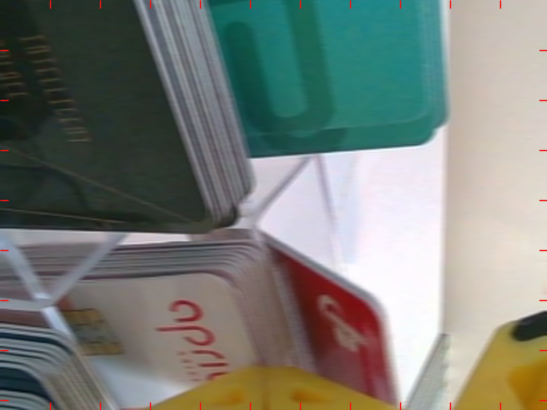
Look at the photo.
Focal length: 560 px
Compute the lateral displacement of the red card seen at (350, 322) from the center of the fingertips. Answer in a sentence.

The TCP must translate sideways to align with the red card seen at (350, 322), by 1.2cm to the right.

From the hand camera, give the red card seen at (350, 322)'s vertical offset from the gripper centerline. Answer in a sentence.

The vertical component of the red card seen at (350, 322)'s offset from the gripper axis, in the wrist image, is 1.9cm up.

